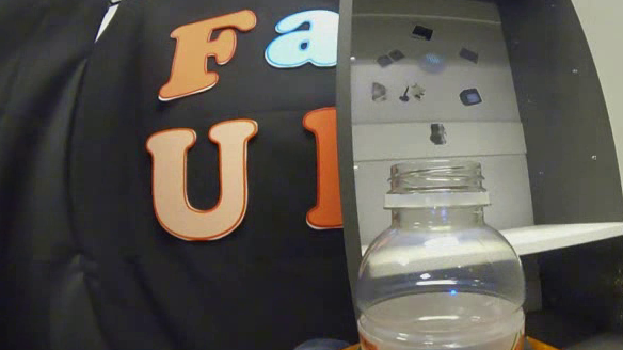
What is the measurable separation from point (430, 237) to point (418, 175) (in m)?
0.03

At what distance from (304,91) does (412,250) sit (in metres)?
0.54

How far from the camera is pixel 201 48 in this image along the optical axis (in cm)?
65.2

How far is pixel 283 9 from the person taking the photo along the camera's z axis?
659mm

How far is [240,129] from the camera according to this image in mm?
606

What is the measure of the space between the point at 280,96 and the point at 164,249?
1.220ft

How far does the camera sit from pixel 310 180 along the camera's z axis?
576mm

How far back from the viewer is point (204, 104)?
62.4 cm

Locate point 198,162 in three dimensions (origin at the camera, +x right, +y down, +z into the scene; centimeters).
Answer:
(-20.9, -2.6, 60.3)

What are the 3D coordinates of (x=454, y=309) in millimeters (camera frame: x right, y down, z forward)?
(43, 50, 95)

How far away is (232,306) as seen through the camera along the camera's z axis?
547mm

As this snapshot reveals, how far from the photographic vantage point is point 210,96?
0.63m

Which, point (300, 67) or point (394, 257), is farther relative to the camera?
point (300, 67)

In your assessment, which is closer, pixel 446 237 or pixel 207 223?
pixel 446 237

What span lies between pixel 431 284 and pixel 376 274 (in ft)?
0.07

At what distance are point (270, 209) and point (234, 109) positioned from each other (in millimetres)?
217

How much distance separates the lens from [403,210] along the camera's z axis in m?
0.12

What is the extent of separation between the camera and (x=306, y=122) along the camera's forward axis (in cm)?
59.6

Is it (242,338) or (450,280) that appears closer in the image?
(450,280)

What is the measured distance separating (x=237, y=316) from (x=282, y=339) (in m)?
0.09

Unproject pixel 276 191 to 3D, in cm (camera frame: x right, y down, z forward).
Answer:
(-6.0, 3.1, 57.8)
